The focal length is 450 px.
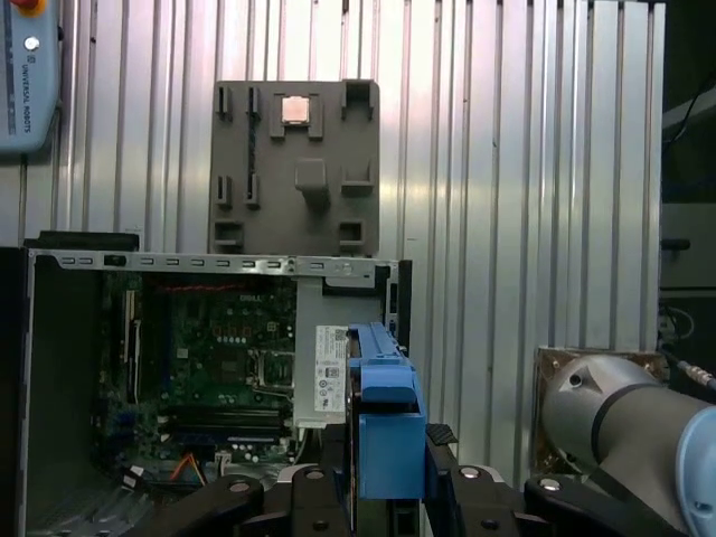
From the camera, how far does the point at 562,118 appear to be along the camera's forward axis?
1.879 feet

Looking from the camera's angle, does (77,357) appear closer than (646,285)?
Yes

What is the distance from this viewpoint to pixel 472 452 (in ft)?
1.859

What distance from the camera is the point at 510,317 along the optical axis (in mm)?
568

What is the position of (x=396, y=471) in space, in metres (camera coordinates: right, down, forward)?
(0.013, 0.062, 0.138)

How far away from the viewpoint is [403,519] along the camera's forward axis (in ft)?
0.463

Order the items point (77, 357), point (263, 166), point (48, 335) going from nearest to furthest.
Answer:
1. point (48, 335)
2. point (77, 357)
3. point (263, 166)

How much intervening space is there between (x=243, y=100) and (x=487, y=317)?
411 millimetres

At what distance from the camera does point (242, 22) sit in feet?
1.847

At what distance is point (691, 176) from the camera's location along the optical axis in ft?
4.680

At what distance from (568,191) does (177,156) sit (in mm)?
504

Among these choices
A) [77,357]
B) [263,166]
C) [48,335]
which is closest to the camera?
[48,335]

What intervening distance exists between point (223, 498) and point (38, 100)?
596 mm

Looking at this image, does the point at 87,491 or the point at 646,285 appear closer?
the point at 87,491

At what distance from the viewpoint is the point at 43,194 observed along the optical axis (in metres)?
0.556

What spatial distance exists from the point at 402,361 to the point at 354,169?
1.417 ft

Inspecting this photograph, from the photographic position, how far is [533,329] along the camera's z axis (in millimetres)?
569

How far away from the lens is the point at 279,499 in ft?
0.362

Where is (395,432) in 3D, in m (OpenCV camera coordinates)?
(0.013, 0.050, 0.138)

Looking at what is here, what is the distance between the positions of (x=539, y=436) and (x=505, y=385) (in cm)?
7.8

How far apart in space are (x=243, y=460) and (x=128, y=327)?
21.1cm

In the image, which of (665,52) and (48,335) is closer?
(48,335)

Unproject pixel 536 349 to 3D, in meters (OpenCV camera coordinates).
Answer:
(0.233, 0.098, 0.569)
